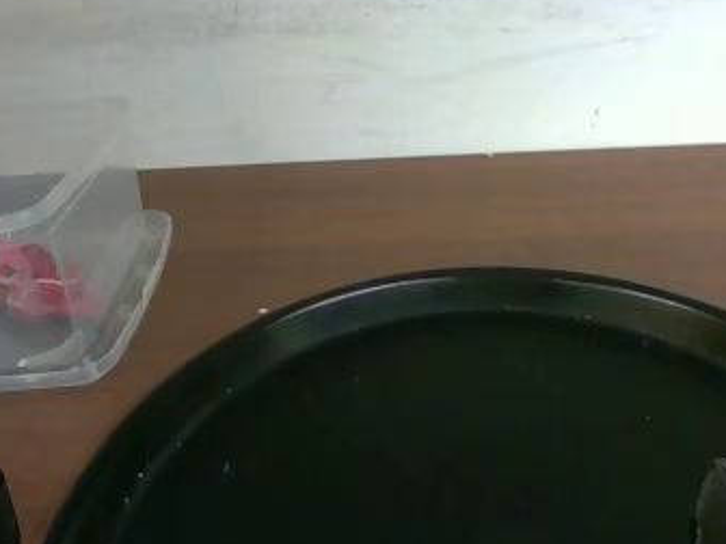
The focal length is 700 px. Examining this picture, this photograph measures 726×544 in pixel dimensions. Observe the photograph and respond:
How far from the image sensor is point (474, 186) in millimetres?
568

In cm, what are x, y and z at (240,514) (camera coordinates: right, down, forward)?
(-5.2, 10.3, 29.9)

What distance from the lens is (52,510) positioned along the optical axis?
0.31m

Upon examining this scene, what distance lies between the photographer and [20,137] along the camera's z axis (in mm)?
636

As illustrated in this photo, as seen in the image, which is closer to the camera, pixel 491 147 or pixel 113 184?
pixel 113 184

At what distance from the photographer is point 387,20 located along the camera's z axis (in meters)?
0.56

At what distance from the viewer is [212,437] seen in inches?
13.36

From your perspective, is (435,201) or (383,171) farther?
(383,171)

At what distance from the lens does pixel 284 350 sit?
38.8 centimetres

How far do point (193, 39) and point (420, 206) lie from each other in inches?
9.35

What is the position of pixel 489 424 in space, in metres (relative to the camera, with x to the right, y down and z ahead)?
(0.060, 0.072, 0.335)

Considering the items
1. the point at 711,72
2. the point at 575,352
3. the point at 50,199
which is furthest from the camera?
the point at 711,72

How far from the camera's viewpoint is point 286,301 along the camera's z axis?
444mm

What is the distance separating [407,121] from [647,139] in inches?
8.25

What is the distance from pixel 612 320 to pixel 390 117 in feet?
0.97

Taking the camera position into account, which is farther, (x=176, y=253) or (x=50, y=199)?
(x=176, y=253)

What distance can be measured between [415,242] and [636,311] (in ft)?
0.53

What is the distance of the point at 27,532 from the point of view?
0.30 metres

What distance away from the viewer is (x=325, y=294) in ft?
1.34

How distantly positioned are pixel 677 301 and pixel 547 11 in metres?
0.28

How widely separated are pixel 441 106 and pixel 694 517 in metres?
0.41

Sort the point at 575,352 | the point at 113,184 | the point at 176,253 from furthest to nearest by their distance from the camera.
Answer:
1. the point at 176,253
2. the point at 113,184
3. the point at 575,352

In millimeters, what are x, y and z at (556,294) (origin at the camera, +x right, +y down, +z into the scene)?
(112, 13, 406)
